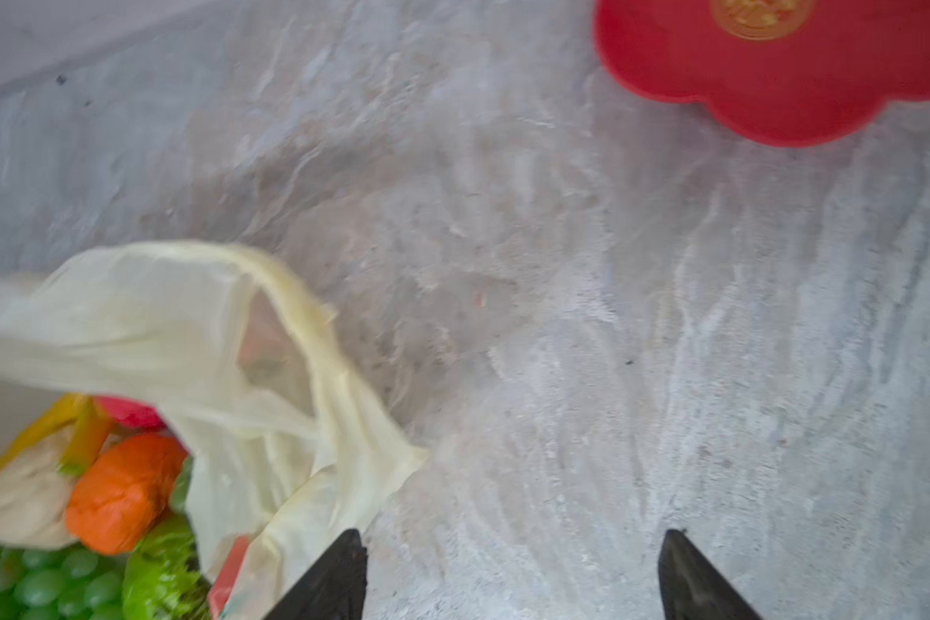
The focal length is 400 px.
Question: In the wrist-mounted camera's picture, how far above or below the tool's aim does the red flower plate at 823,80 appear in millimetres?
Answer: up by 98 mm

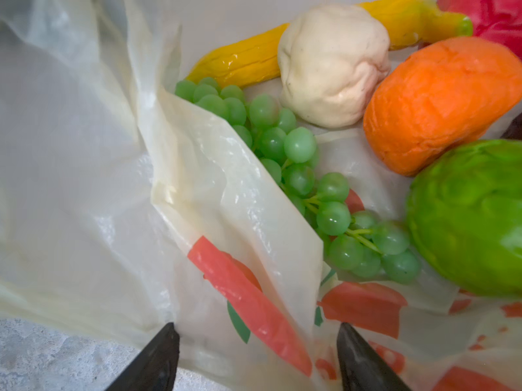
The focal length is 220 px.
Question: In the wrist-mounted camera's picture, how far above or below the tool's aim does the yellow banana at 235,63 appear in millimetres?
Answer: up by 104 mm

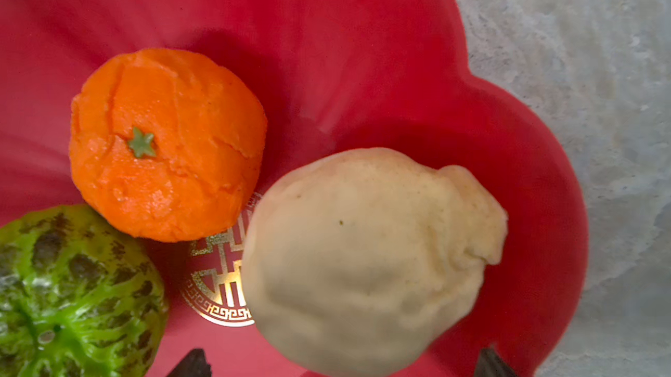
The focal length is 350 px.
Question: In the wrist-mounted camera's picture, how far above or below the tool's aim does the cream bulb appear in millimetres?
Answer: up by 18 mm

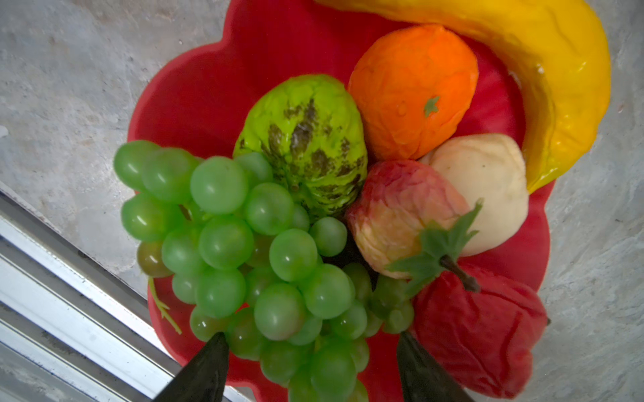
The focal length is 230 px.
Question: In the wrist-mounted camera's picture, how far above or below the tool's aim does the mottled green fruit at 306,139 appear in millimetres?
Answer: up by 71 mm

